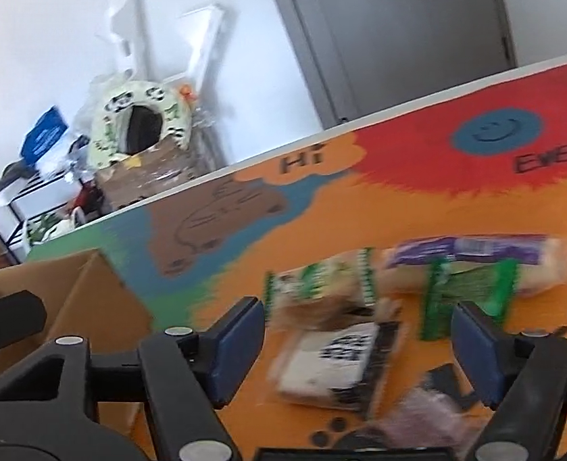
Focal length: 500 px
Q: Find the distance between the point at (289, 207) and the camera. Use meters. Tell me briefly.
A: Approximately 0.50 metres.
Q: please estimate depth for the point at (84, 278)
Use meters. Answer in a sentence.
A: The depth is 0.33 metres.
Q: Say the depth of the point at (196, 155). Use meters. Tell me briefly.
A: Close to 1.89 metres.
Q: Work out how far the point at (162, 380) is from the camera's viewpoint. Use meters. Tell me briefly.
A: 0.08 metres.
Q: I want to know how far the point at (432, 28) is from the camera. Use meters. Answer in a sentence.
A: That's 1.83 metres.
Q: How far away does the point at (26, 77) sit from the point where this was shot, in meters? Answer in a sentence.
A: I'd estimate 1.96 metres.
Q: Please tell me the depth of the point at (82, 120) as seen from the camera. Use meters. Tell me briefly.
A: About 1.75 metres.
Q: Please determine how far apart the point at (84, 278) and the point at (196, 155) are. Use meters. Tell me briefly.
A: Close to 1.61 metres.
